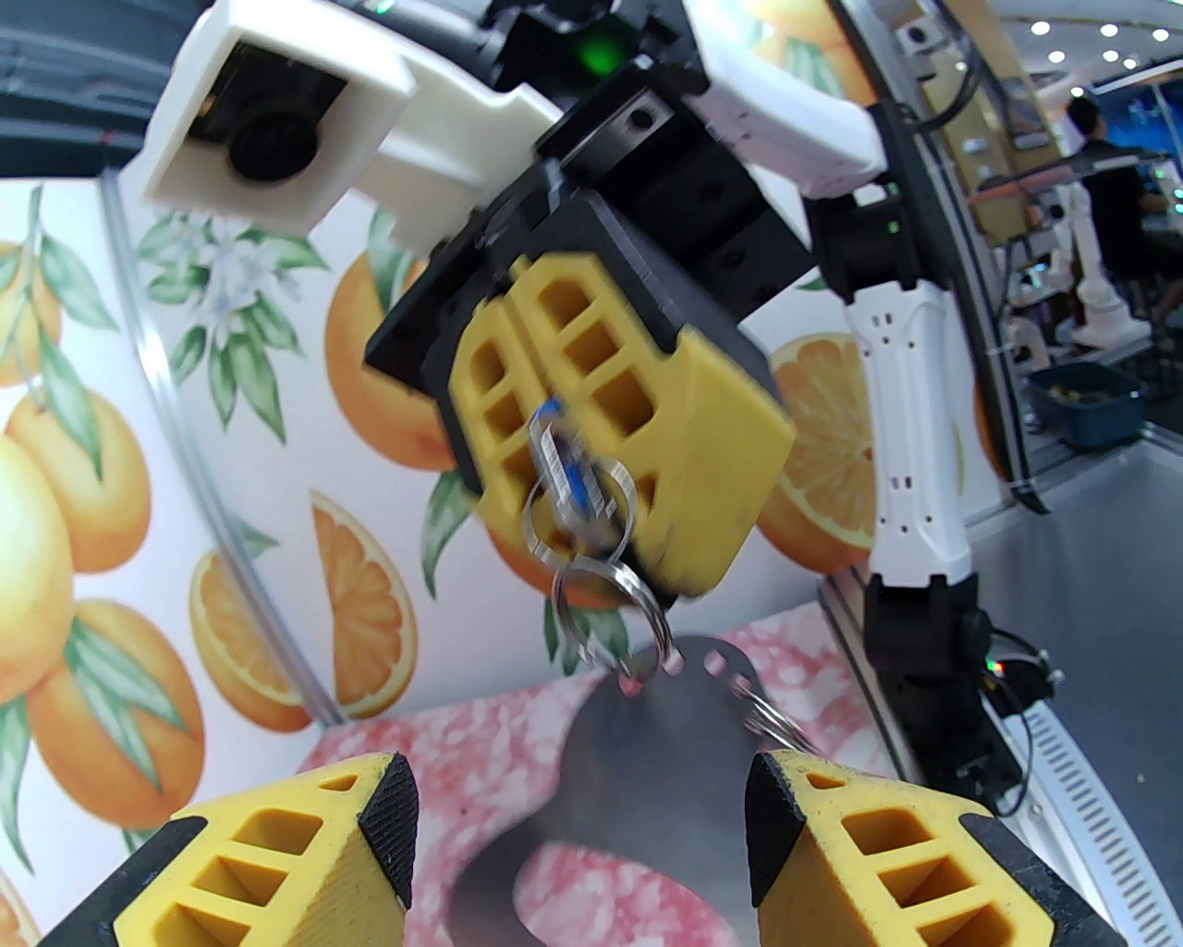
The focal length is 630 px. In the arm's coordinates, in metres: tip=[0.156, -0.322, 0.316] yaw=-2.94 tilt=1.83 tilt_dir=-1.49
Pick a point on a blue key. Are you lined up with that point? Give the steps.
Blue key: pixel (570, 470)
Going straight down, the gripper lands at: (545, 763)
Error right in the picture: about 0.022 m
Error up in the picture: about 0.018 m
Picture right, in the arm's axes = (cos(yaw), sin(yaw)) = (cos(-2.94), sin(-2.94)) = (-0.980, -0.200)
Picture up, in the arm's axes = (-sin(yaw), cos(yaw)) = (0.200, -0.980)
Move = error right * picture right + error up * picture up = 0.022 * (-0.980, -0.200) + 0.018 * (0.200, -0.980) = (-0.018, -0.022) m
New position = tip + move = (0.156, -0.322) + (-0.018, -0.022) = (0.138, -0.344) m
Distance to move = sqrt((-0.018)^2 + (-0.022)^2) = 0.028 m
Lined up (within 0.02 m)? 0.028 >= 0.02, so no
